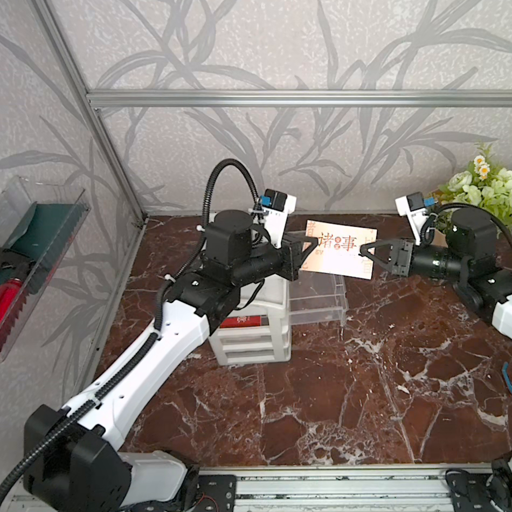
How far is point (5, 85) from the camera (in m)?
0.74
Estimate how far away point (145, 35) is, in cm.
87.0
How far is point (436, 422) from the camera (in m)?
0.84
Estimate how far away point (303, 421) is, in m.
0.84
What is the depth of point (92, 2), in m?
0.82
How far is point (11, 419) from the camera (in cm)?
75.6
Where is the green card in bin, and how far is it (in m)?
(54, 228), 0.698 m
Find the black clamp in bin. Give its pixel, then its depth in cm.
(5, 259), 67.2 cm
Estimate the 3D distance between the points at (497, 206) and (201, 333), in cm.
65.1
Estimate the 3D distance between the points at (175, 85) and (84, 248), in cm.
46.2
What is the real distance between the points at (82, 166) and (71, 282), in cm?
29.0
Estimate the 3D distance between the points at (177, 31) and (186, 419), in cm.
83.6
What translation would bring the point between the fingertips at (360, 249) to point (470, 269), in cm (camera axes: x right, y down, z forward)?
15.5, 3.0, -12.3
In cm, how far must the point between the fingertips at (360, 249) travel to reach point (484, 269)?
21.5
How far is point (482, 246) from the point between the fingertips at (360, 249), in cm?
21.8
